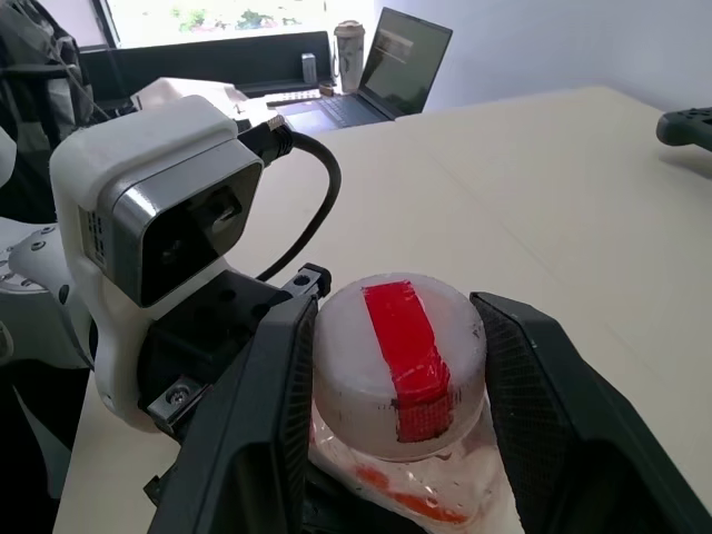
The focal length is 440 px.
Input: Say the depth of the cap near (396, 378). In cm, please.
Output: Depth: 8.1 cm.
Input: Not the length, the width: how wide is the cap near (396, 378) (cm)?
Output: Around 3.3 cm, I'd say.
